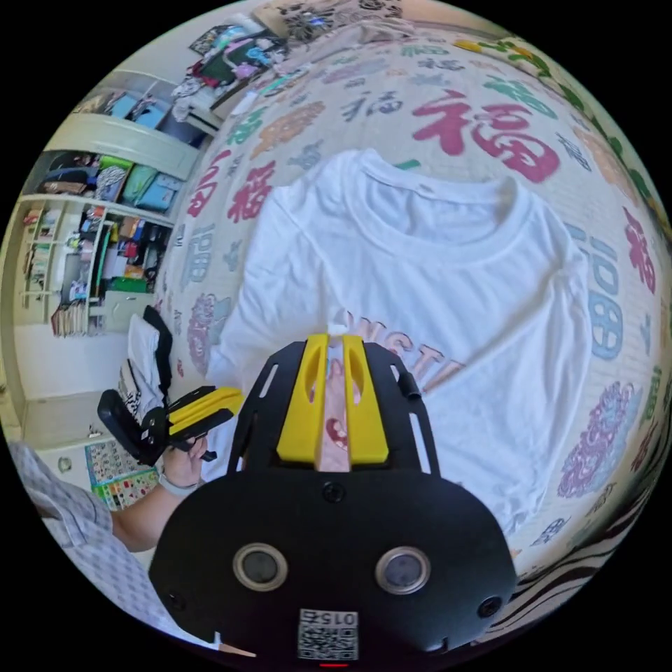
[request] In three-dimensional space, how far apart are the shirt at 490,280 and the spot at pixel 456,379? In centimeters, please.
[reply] 8.8 cm.
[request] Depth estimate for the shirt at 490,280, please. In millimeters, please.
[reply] 129 mm.
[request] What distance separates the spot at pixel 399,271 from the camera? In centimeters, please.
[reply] 16.3 cm.
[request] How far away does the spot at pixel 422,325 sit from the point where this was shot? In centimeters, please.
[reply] 15.6 cm.
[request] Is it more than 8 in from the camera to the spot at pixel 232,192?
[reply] Yes.
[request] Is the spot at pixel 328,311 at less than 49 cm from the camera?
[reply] Yes.
